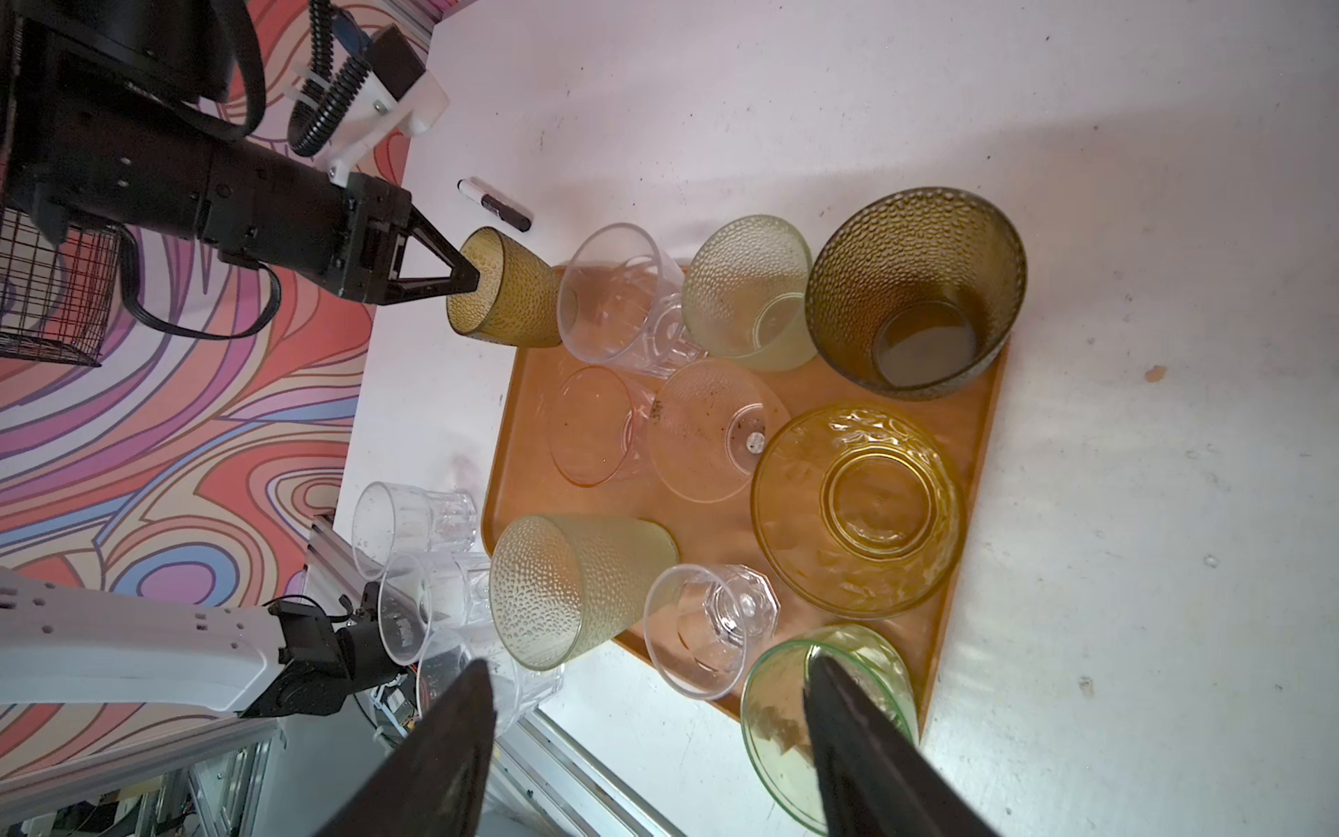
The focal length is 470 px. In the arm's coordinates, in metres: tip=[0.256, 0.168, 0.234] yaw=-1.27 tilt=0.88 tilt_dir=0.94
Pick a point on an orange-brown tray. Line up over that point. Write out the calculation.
Orange-brown tray: pixel (527, 486)
Going straight down, the gripper lands at: (819, 594)
Offset right in the image ≈ -0.285 m
Offset up in the image ≈ 0.059 m
Image right, in the arm's axes = (cos(yaw), sin(yaw)) = (cos(-1.27), sin(-1.27)) = (0.296, -0.955)
Image up, in the arm's axes = (-sin(yaw), cos(yaw)) = (0.955, 0.296)
Move = offset right × image right + offset up × image up = -0.285 × (0.296, -0.955) + 0.059 × (0.955, 0.296) = (-0.028, 0.290) m
New position = tip + move = (0.256, 0.168) + (-0.028, 0.290) = (0.228, 0.458) m
Length of the move = √((-0.028)² + 0.290²) = 0.291 m
Lined up before moving (within 0.02 m)? 0.291 ≥ 0.02, so no
